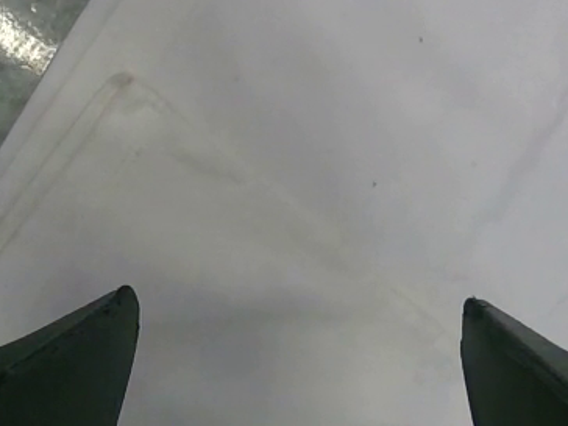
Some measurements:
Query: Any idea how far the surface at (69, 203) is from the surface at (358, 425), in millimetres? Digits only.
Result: 158
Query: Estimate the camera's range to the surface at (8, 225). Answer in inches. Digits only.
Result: 8.0
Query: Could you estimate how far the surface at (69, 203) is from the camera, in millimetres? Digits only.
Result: 210
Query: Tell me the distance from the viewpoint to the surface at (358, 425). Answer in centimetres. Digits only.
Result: 27.2
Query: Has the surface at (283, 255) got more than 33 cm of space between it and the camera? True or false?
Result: false
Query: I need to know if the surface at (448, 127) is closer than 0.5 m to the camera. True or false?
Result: true
